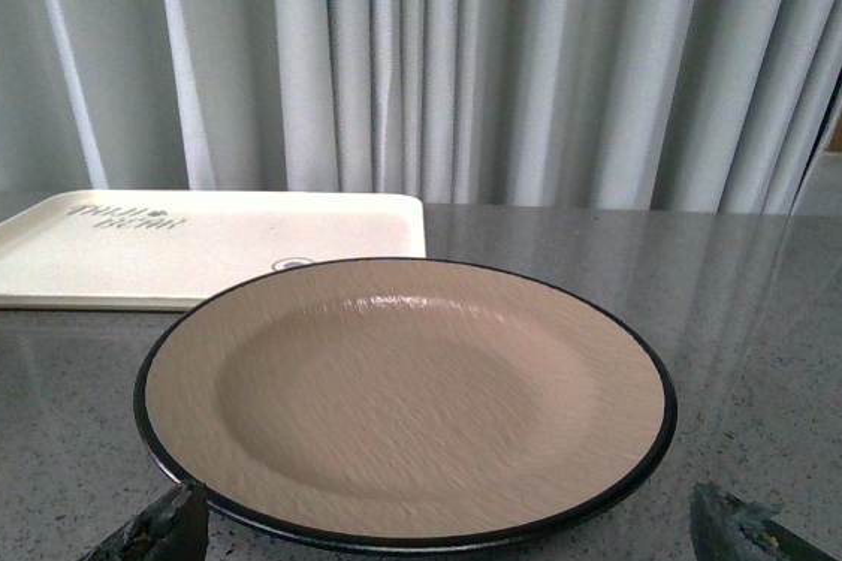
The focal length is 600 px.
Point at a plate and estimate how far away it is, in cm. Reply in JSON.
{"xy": [403, 395], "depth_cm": 29.3}
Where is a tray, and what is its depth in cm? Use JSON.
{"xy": [195, 247], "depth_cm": 52.0}
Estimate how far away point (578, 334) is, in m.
0.29
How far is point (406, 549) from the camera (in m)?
0.17
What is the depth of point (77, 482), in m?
0.26
